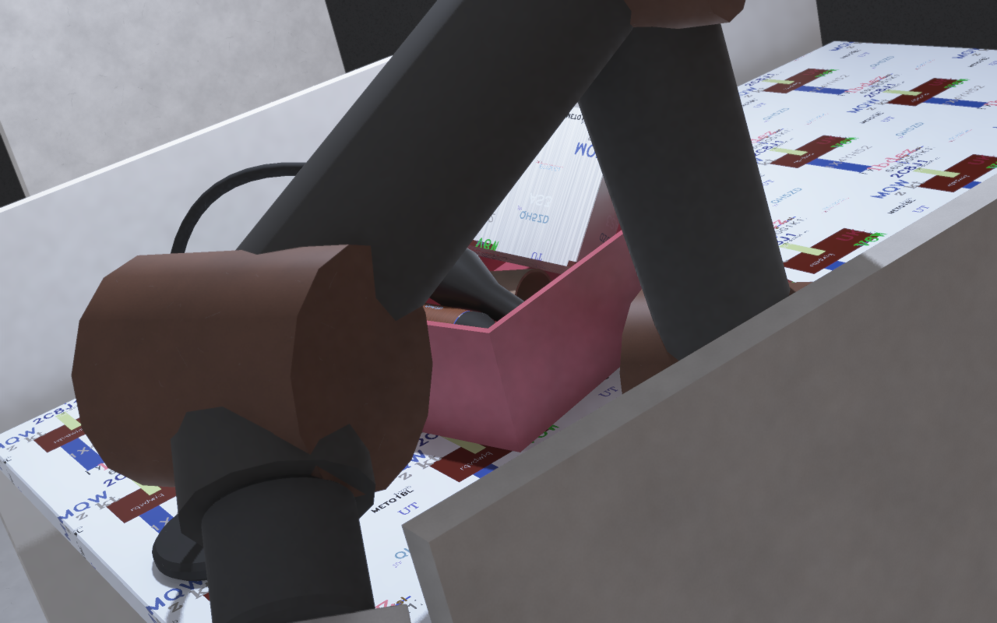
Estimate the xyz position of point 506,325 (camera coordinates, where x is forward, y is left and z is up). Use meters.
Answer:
(1.163, -0.007, -0.012)

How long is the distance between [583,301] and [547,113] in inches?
24.89

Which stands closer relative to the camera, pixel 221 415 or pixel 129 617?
pixel 221 415

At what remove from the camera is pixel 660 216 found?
0.73 metres

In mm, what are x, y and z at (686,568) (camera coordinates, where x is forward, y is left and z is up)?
(594, -83, -114)

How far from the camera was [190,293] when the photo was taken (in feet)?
1.86

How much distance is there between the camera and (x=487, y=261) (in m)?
1.58

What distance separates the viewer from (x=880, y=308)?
2.085 ft

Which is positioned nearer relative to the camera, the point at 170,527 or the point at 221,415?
the point at 221,415

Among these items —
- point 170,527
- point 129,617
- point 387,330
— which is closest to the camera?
point 387,330

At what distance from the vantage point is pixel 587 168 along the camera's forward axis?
1.33 meters

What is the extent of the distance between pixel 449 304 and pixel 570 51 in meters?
0.67

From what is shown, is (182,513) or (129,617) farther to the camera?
(129,617)

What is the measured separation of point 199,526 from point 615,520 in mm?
174

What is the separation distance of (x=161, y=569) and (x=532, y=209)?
50.4 centimetres

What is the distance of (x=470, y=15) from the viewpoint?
60.8 centimetres

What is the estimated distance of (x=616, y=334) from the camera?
1.29m

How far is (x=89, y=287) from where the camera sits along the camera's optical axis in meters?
1.57

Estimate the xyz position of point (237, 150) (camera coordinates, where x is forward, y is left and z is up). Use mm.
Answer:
(1639, 319, 196)

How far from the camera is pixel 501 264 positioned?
5.257 feet

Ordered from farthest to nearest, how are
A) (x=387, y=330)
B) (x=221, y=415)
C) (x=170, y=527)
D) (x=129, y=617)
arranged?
(x=129, y=617) > (x=170, y=527) > (x=387, y=330) > (x=221, y=415)

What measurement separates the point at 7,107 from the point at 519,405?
1.74 m

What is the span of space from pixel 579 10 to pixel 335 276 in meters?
0.17
